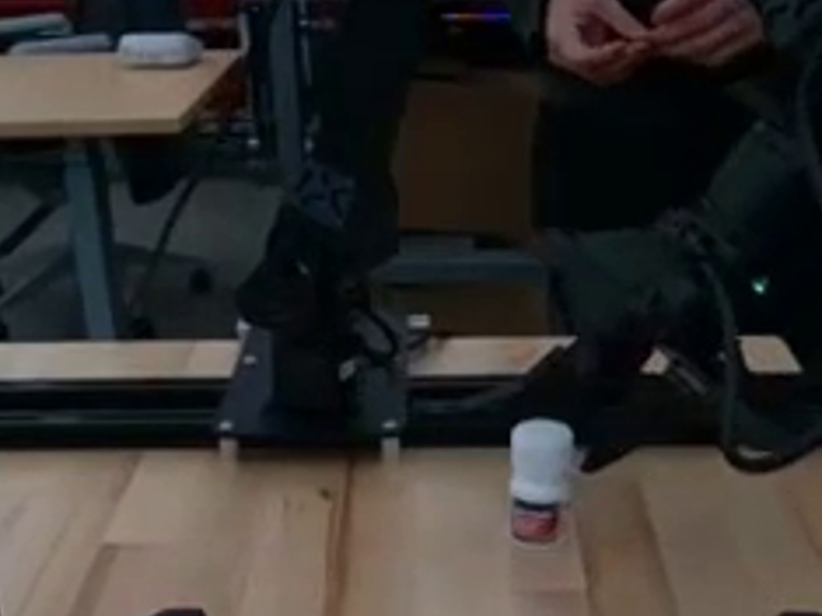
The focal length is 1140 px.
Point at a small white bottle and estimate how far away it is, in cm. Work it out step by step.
Pixel: (543, 446)
Edges: (542, 421), (542, 544)
Size in the image = 544 - 421 = 123 px
Actual size: about 7.4 cm
Distance from the camera = focal length * actual size / size in the image = 1140 * 7.4 / 123 = 68.6 cm
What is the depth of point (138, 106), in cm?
224.7
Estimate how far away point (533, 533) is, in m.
0.673
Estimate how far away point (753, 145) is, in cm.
56.1
